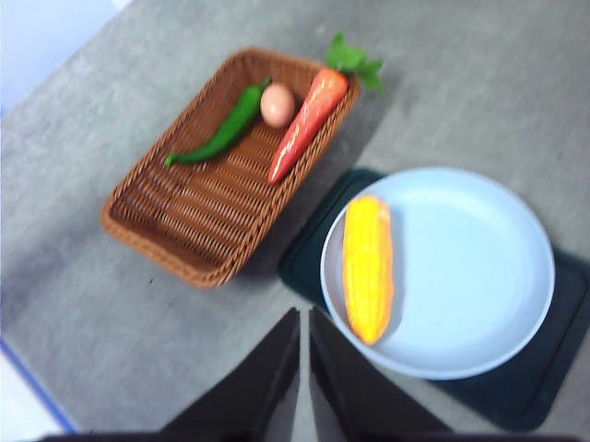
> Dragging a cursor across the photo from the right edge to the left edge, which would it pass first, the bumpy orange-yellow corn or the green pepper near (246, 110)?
The bumpy orange-yellow corn.
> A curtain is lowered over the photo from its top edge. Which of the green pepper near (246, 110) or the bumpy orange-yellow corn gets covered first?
The green pepper.
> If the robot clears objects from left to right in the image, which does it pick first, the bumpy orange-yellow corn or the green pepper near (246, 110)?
The green pepper.
